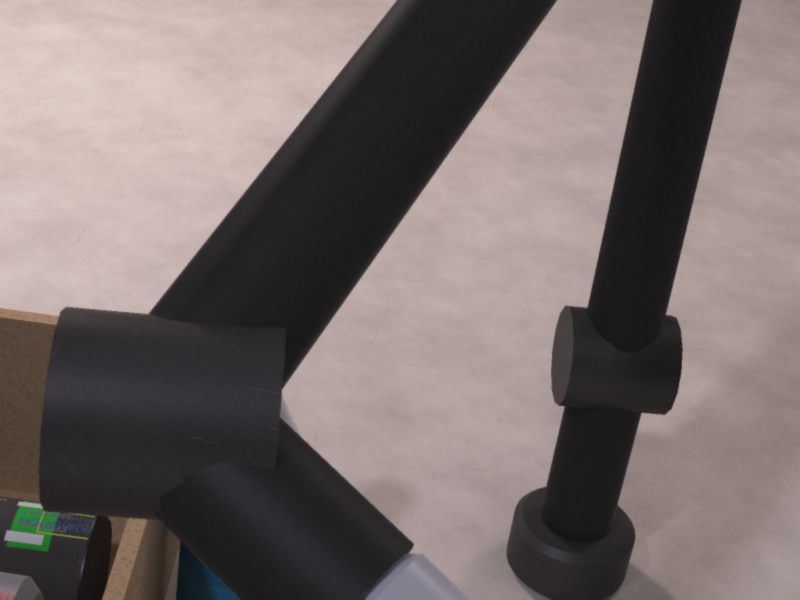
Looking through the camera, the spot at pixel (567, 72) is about 152.9 cm away.
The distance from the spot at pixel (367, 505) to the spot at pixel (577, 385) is 41.3 cm.
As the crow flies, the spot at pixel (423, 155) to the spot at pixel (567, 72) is 110.8 cm.
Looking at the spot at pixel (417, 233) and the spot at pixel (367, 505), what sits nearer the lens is the spot at pixel (367, 505).
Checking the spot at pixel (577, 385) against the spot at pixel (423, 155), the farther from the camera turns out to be the spot at pixel (577, 385).
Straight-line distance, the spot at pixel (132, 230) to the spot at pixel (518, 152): 37.4 cm.
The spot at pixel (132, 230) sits 115.5 cm from the camera.
